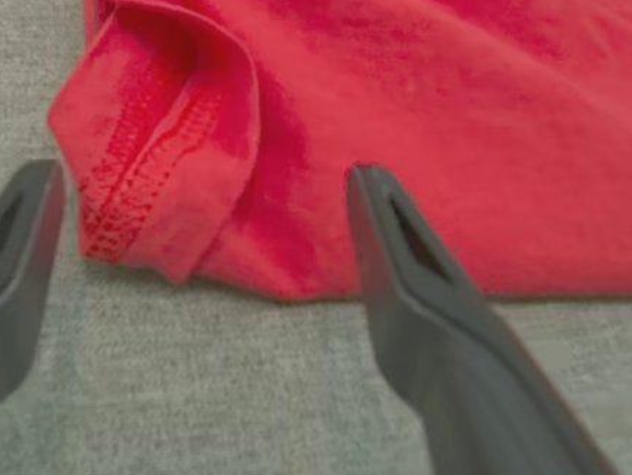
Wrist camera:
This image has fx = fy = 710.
**does the surface at (250, 249) exceed 20 centimetres in distance from the camera
A: No
B: Yes**
A

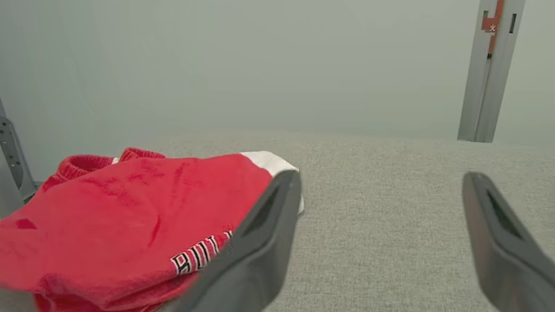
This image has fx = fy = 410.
**does the surface at (93, 87) exceed 200 centimetres in distance from the camera
A: No
B: Yes**
A

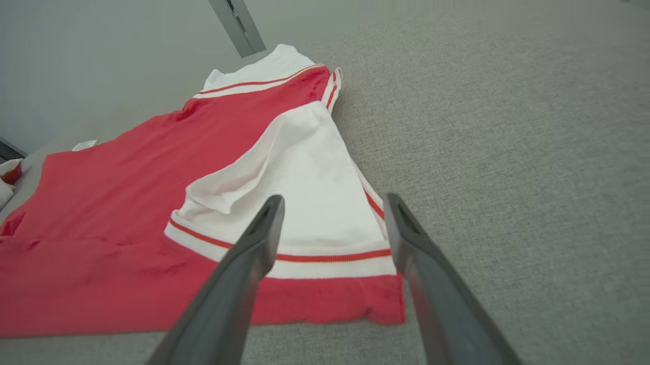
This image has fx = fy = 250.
**does the surface at (545, 326) exceed 5.3 centimetres in distance from the camera
A: No
B: Yes**
B

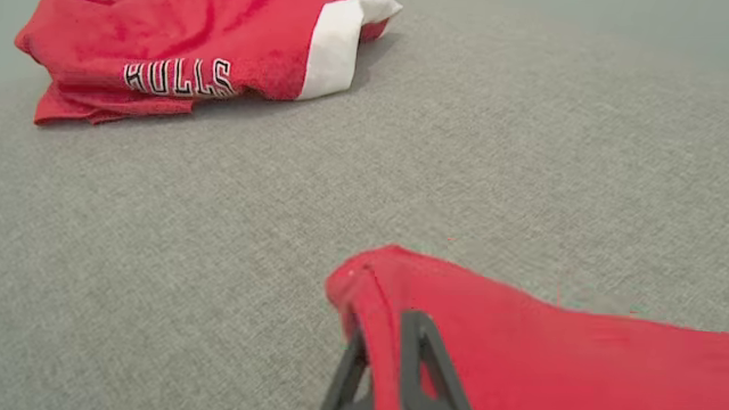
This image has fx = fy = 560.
**does the surface at (563, 370) exceed 40 centimetres in distance from the camera
A: Yes
B: No**
B

